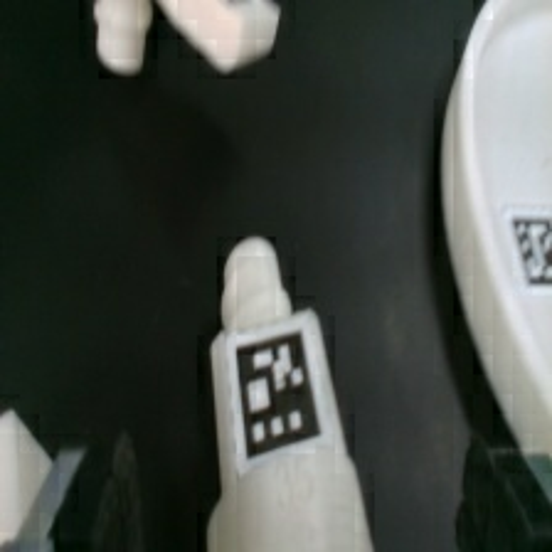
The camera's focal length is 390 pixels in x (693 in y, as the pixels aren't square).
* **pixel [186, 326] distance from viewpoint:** 14.7 centimetres
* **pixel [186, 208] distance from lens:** 16.3 centimetres
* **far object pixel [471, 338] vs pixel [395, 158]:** pixel [395, 158]
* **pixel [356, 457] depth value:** 13.7 centimetres
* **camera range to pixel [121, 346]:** 14.2 centimetres
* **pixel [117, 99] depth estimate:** 17.9 centimetres
